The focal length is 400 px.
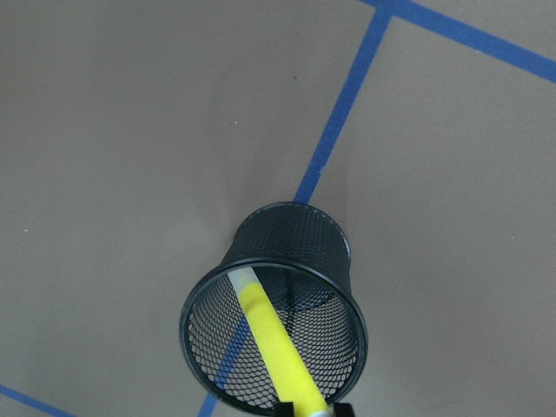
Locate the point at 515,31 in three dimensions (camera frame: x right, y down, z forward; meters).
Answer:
(0.132, -0.097, 0.221)

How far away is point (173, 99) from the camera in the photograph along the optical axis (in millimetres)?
257

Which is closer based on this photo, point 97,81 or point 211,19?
point 211,19

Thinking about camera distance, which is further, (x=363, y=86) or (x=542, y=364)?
(x=542, y=364)

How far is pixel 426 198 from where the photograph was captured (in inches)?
10.04

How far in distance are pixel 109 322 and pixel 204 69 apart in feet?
0.69

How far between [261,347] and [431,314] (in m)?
0.15

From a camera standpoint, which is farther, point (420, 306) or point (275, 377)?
point (420, 306)

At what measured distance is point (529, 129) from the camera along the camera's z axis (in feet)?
0.77

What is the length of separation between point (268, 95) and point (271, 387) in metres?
0.18

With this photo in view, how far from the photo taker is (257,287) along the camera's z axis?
21.9 centimetres

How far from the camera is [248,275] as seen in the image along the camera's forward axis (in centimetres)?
22.7

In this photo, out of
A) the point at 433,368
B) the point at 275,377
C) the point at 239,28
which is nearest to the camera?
the point at 275,377

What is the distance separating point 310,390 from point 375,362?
0.506 feet

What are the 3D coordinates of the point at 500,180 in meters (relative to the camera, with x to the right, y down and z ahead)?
(0.137, -0.016, 0.246)

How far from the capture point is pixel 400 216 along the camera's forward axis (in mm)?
261

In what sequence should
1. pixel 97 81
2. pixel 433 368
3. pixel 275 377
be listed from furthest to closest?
pixel 433 368 > pixel 97 81 > pixel 275 377

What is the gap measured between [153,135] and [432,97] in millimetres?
177

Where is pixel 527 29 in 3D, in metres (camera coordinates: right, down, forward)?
(0.138, -0.098, 0.220)

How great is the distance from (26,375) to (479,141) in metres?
0.40

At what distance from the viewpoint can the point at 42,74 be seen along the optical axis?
0.866 ft

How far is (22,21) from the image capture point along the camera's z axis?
0.26 meters

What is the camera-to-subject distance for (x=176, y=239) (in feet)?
0.94
